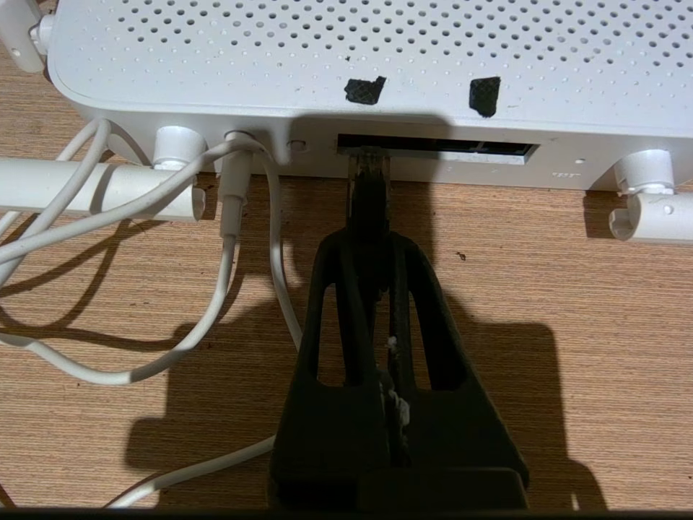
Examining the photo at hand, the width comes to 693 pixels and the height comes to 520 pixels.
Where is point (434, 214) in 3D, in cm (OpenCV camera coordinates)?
(2.9, -1.5, 15.5)

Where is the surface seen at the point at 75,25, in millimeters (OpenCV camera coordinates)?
(-75, -65, 127)

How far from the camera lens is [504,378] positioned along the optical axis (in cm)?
14.1

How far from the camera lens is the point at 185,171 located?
0.117m

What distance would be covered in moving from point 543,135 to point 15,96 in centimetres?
17.5

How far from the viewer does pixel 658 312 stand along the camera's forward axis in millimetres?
149

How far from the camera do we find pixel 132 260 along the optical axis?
146mm

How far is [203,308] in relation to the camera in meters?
0.143

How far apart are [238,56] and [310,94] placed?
2.3cm

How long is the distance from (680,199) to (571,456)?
7.7 cm

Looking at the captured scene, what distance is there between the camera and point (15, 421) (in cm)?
13.0

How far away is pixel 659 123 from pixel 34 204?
16.8cm

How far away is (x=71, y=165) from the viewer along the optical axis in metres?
0.125

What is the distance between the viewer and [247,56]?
0.126 meters

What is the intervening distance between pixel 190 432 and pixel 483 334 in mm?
91

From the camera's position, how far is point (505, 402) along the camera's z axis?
0.455 feet

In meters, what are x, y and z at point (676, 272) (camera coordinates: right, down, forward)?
(0.106, 0.004, 0.153)

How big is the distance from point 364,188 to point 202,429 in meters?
0.082
